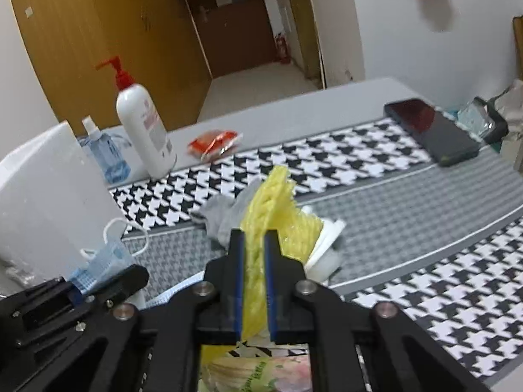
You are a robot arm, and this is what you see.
If a point cloud filter discards everything beyond a cutoff distance, which of the mask or the pump bottle at (144,125) could survive while the other is cut?
=> The mask
Would panning the wrist camera slightly left bring the pump bottle at (144,125) nearer the image centre?
=> Yes
If the black phone is tapped gently on its right side as the camera sees it, so it shifts a bit, are the blue spray bottle at (103,152) and the black phone closer together or further apart afterwards?
=> Closer together
Which side of the blue spray bottle at (103,152) do I nudge, left or right, so it ends up farther from the middle of the image?
=> Right
Would the tissue pack need a longer hook than the blue spray bottle at (103,152) to pull it in to the camera?
=> No
